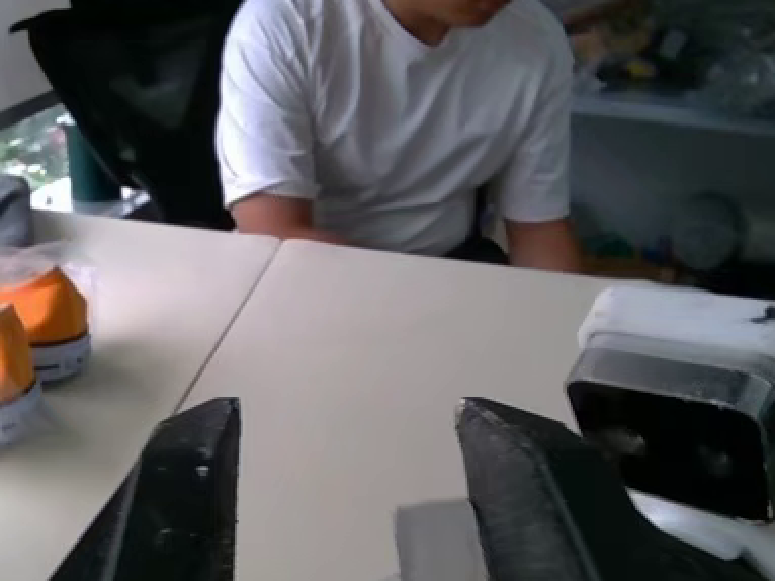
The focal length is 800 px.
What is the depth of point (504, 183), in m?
1.089
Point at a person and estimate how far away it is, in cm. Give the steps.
Location: (403, 84)
Endpoints: (223, 61), (571, 74)
Size in pixels = sqrt((571 - 223)^2 + (74 - 61)^2) = 348 px
Real size ≈ 44.8 cm
Depth = focal length * real size / size in pixels = 800 * 44.8 / 348 = 103.0 cm
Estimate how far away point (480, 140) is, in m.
1.021
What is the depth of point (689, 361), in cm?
16.2
